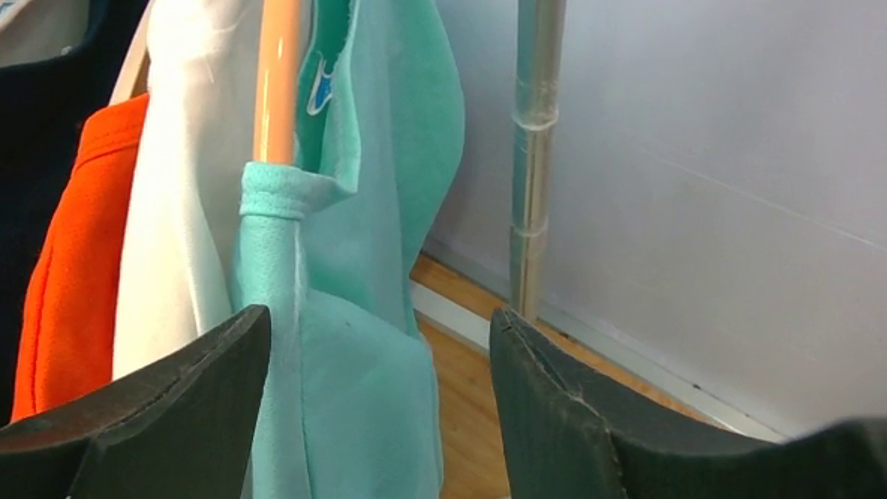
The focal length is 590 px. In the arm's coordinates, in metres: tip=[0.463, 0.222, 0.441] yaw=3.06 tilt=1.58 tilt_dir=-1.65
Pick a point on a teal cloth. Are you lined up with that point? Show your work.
Teal cloth: at (342, 489)
Where the gripper would land if lowered straight down: (400, 468)
Error right in the picture ≈ -0.017 m
Error up in the picture ≈ -0.018 m
Picture right, in the arm's axes = (cos(yaw), sin(yaw)) = (cos(3.06), sin(3.06)) = (-0.997, 0.082)
Picture up, in the arm's axes = (-sin(yaw), cos(yaw)) = (-0.082, -0.997)
Move = error right · picture right + error up · picture up = -0.017 · (-0.997, 0.082) + (-0.018) · (-0.082, -0.997) = (0.018, 0.017) m
New position = tip + move = (0.463, 0.222) + (0.018, 0.017) = (0.481, 0.239) m
Distance to move = √(0.018² + 0.017²) = 0.025 m
Lined up (within 0.02 m)? 0.025 ≥ 0.02, so no
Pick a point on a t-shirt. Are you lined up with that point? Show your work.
T-shirt: at (3, 125)
Where the gripper would land if lowered straight down: (400, 468)
Error right in the picture ≈ -0.166 m
Error up in the picture ≈ 0.118 m
Picture right, in the arm's axes = (cos(yaw), sin(yaw)) = (cos(3.06), sin(3.06)) = (-0.997, 0.082)
Picture up, in the arm's axes = (-sin(yaw), cos(yaw)) = (-0.082, -0.997)
Move = error right · picture right + error up · picture up = -0.166 · (-0.997, 0.082) + 0.118 · (-0.082, -0.997) = (0.156, -0.131) m
New position = tip + move = (0.463, 0.222) + (0.156, -0.131) = (0.619, 0.091) m
Distance to move = √(0.156² + (-0.131)²) = 0.204 m
Lined up (within 0.02 m)? 0.204 ≥ 0.02, so no
